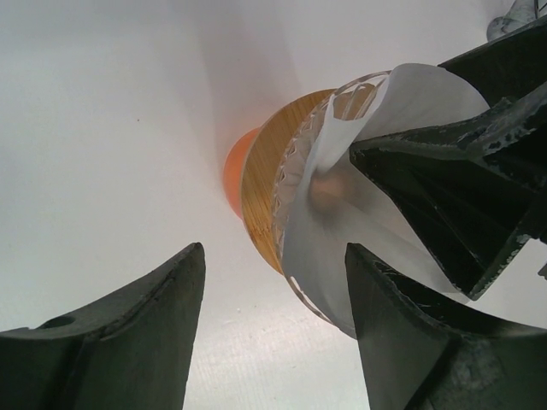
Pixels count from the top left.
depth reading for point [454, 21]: 13 inches
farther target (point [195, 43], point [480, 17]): point [480, 17]
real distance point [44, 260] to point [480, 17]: 17 inches
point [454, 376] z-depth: 2 inches
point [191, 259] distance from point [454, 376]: 4 inches
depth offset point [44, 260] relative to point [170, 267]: 7 inches
